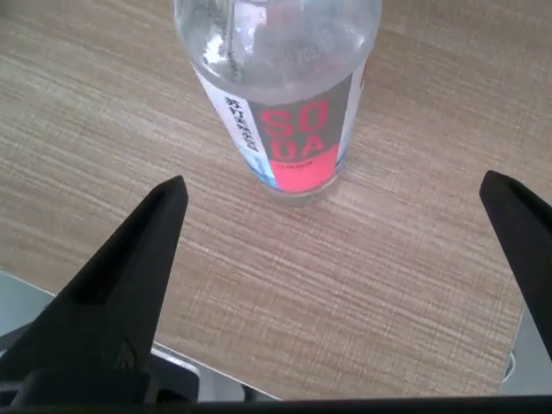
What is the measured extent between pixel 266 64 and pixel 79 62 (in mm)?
251

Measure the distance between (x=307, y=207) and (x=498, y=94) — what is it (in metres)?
0.157

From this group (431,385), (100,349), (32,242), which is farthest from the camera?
(32,242)

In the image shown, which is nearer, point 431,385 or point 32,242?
point 431,385

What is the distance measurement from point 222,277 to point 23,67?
0.216 metres

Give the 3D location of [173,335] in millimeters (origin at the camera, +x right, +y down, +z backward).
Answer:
(-64, 80, -239)

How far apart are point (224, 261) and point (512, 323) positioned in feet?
0.611

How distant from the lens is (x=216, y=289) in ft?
0.794

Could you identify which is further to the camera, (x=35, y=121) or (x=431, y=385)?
(x=35, y=121)

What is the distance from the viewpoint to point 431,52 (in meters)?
0.261

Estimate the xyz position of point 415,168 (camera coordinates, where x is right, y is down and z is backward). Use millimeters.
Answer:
(95, -26, -248)

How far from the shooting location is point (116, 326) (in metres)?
0.077

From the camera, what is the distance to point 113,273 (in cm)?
8.4

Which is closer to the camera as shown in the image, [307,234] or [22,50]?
[307,234]

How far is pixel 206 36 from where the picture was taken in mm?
90

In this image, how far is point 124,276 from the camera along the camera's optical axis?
0.274ft

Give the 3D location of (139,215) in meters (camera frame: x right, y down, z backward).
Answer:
(-0.035, 0.002, -0.100)

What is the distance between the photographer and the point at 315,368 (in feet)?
0.747

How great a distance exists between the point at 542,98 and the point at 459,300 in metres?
0.156

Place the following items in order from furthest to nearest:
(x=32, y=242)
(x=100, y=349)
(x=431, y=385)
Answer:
(x=32, y=242) → (x=431, y=385) → (x=100, y=349)

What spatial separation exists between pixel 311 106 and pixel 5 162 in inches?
10.23

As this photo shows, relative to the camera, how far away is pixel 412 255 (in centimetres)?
23.7

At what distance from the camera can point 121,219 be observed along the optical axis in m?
0.257
